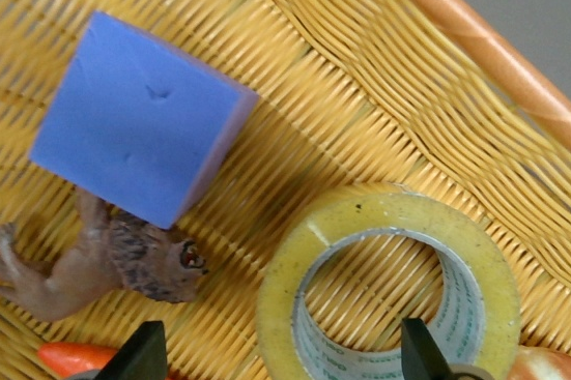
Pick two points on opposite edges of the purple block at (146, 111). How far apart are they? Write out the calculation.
Real size ≈ 6.3 cm
Opposite edges: (102, 197), (179, 50)
Size in the image = √((179 − 102)² + (197 − 50)²) = 166 px
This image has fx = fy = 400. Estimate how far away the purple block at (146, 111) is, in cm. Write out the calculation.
Depth = focal length × real size ÷ size in the image = 400 × 6.3 ÷ 166 = 15.2 cm
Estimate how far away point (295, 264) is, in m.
0.166
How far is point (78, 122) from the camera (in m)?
0.146
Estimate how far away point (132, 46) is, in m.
0.143
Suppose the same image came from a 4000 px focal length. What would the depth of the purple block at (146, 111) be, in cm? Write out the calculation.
Depth = focal length × real size ÷ size in the image = 4000 × 6.3 ÷ 166 = 151.8 cm
